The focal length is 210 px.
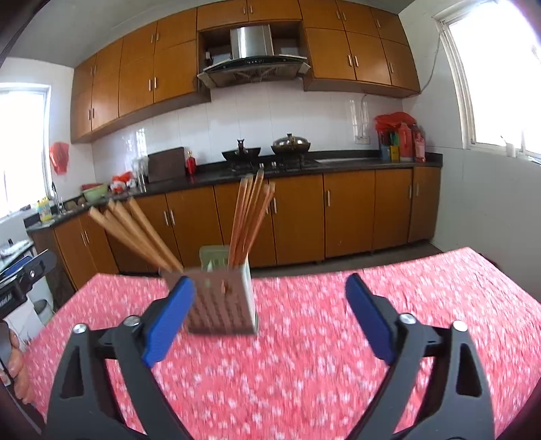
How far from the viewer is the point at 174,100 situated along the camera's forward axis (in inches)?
56.00

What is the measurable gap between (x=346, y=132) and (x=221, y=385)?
83.20 inches

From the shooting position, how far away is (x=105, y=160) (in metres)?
1.829

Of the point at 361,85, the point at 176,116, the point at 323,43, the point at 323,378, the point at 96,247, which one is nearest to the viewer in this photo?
the point at 323,378

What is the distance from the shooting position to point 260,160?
170.0 centimetres

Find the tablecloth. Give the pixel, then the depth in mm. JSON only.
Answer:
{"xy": [338, 372], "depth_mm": 226}

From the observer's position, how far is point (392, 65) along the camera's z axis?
4.163 feet

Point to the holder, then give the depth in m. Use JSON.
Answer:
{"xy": [221, 303], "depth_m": 0.293}

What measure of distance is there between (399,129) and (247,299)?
194.6 cm

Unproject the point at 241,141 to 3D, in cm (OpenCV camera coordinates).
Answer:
(-21.5, -59.6, 149.9)

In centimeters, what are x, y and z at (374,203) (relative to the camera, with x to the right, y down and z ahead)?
(79.7, -12.6, 146.3)

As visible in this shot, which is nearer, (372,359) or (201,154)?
(372,359)

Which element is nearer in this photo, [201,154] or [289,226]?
[289,226]

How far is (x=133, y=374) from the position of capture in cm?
4.3

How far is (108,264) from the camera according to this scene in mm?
1468

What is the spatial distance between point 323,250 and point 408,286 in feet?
4.013

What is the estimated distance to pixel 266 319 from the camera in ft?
1.164

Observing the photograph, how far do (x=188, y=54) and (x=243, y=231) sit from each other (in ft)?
5.999

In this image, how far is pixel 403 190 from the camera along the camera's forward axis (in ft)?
4.681
